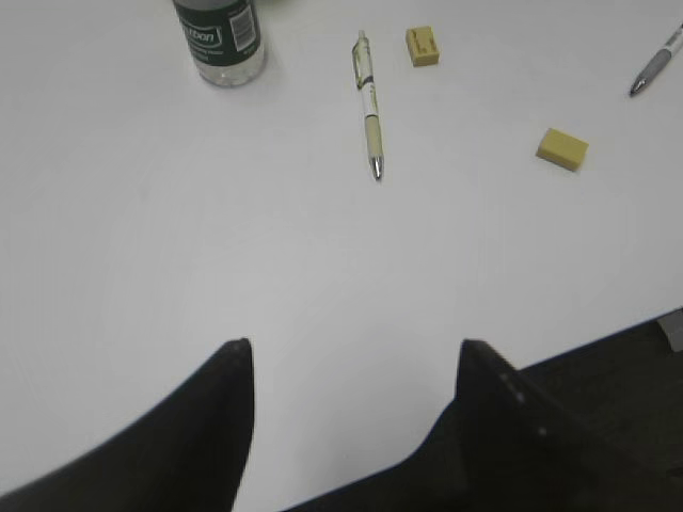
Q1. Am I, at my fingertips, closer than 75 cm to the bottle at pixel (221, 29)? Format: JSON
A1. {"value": true}

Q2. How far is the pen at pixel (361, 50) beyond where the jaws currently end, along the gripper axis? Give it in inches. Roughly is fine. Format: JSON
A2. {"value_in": 14}

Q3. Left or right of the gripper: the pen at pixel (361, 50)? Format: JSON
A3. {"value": "right"}

